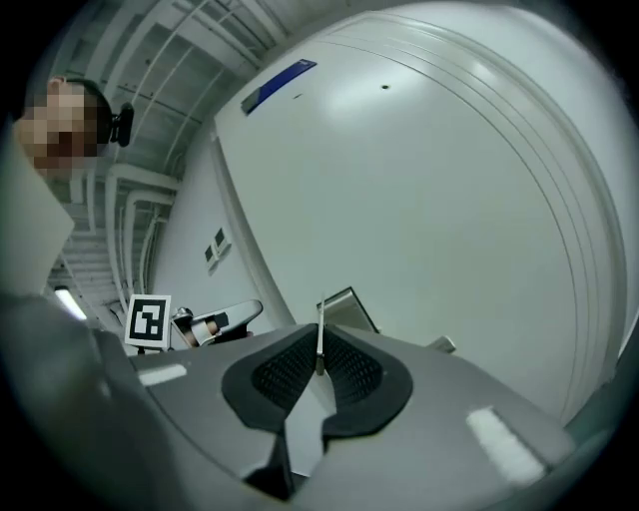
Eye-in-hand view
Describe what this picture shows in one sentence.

A fisheye view past a gripper with black textured fingers looks toward a large pale panel, with a person whose face is pixelated at the left and white pipes along the ceiling.

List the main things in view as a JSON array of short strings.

["gripper with black textured fingers", "person with pixelated face", "black-and-white square marker", "large pale panel", "blue strip", "ceiling pipes", "ceiling light"]

What depth does the camera see the point located at (349,308) at in mm? Tell me briefly.

About 210 millimetres.

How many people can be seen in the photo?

One person

